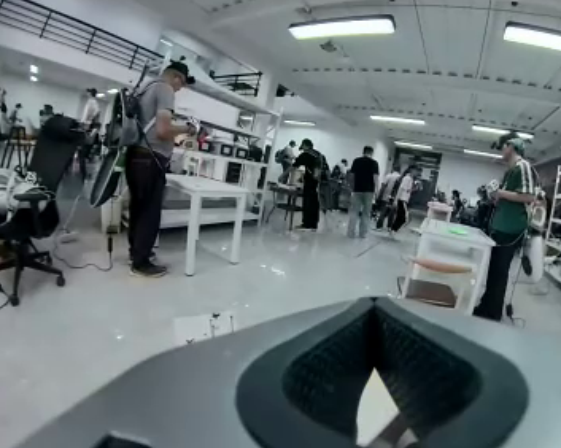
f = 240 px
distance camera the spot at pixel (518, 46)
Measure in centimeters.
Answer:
Maybe 125.1 cm.
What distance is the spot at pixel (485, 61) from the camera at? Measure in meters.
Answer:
Roughly 1.777 m.
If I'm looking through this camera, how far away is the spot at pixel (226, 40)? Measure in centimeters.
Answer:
I'd estimate 308.8 cm.
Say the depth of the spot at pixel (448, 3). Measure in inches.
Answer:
That's 49.3 in.
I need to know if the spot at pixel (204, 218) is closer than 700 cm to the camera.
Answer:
yep
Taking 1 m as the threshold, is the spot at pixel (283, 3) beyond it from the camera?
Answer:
yep
